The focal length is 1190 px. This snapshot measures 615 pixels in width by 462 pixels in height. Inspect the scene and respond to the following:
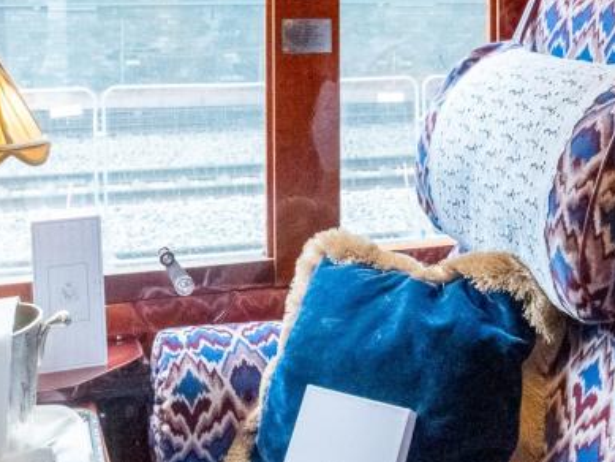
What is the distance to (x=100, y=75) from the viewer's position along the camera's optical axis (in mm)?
2482

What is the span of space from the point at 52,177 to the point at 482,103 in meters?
0.97

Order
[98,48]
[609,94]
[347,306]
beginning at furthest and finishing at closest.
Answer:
[98,48], [347,306], [609,94]

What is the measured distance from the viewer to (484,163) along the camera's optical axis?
2.03 m

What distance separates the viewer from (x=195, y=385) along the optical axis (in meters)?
2.19

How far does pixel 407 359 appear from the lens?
1.91 metres

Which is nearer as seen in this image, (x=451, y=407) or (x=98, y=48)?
(x=451, y=407)

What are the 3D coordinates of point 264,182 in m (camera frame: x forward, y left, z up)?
(2.61, 0.09, 0.11)

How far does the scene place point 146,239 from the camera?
2.56 metres

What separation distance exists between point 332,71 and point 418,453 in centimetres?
99

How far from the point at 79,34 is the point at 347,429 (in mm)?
1048

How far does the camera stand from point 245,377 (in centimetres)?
221

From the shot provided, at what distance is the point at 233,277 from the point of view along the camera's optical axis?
2.58m

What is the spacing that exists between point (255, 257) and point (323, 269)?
0.51m

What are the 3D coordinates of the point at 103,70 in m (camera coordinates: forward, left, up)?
(2.48, 0.42, 0.33)

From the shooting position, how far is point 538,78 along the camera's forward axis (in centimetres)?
198

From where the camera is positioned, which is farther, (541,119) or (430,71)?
(430,71)

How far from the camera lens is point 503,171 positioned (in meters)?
1.95

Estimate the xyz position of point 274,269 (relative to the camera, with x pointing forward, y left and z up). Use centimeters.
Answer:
(261, 7, -8)

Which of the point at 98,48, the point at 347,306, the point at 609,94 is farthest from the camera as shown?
the point at 98,48

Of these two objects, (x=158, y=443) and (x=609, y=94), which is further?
(x=158, y=443)

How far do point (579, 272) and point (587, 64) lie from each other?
0.45m

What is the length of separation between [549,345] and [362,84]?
0.91 meters
